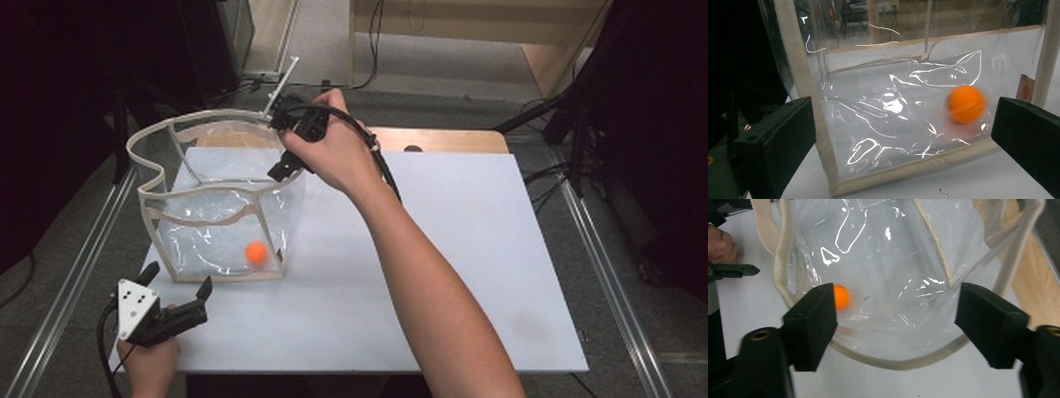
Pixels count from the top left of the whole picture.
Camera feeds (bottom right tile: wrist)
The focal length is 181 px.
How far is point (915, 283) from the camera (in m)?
0.32
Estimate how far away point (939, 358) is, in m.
0.10
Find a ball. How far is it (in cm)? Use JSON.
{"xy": [841, 297], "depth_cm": 28.2}
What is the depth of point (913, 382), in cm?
28.7
